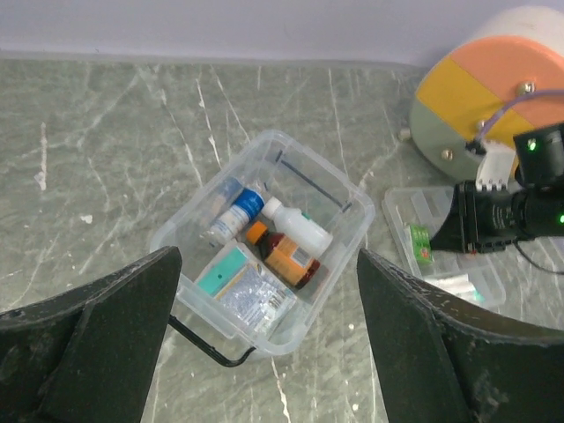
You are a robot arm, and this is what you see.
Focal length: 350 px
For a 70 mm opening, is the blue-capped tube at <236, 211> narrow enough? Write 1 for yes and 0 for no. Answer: 1
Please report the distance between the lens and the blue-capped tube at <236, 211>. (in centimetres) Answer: ~44.9 cm
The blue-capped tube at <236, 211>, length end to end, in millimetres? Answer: ~88 mm
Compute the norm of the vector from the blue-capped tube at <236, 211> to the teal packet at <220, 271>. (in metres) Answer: ~0.086 m
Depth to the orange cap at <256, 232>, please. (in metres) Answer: ~0.440 m
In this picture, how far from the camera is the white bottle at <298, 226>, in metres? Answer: ~0.453 m
